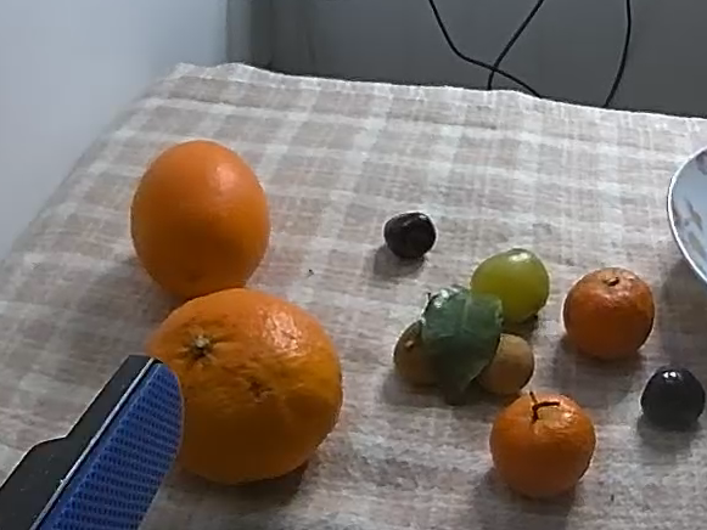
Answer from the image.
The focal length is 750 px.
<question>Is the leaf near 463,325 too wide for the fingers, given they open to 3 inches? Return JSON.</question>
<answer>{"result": false}</answer>
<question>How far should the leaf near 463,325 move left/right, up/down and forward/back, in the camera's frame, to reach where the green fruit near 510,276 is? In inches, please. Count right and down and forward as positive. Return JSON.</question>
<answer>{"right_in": 0.8, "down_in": -0.6, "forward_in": 1.3}</answer>
